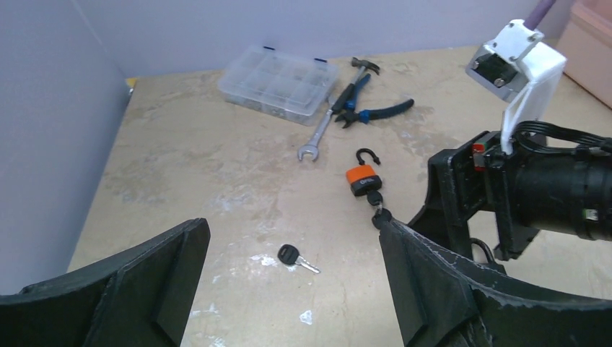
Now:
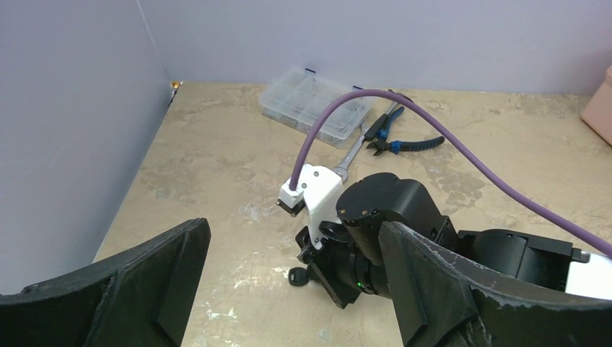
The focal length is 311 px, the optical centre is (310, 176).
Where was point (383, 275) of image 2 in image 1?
moved
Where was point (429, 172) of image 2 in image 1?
[401, 138]
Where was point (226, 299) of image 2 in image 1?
[206, 295]
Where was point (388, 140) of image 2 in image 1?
[357, 110]
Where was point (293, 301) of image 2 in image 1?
[273, 287]
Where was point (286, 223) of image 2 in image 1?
[260, 209]
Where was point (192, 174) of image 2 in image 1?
[158, 173]
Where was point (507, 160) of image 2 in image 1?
[480, 115]
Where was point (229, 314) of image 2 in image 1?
[210, 309]
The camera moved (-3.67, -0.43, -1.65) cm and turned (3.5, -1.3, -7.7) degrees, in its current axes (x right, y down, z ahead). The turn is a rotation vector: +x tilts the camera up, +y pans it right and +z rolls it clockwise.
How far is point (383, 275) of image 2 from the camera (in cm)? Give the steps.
Match in image 1: it moved, so can't triangulate
Estimated depth ≈ 27.1 cm
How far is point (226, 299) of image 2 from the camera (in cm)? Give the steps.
Match in image 1: (206, 295)
Lens distortion: small
With the camera's turn undone = (206, 295) rotated by (-3.5, 1.3, 7.7) degrees = (195, 301)
Disparity in x = 195 - 226 = -31 px
Pixels from centre = 195 - 310 = -115 px
Depth = (focal length · move right - pixels from centre · move ahead) / disparity = (311 · (-3.67) - (-115) · (-1.65)) / (-31) = (-1141.37 - 189.75) / (-31) = -1331.12 / (-31) = 42.9 cm
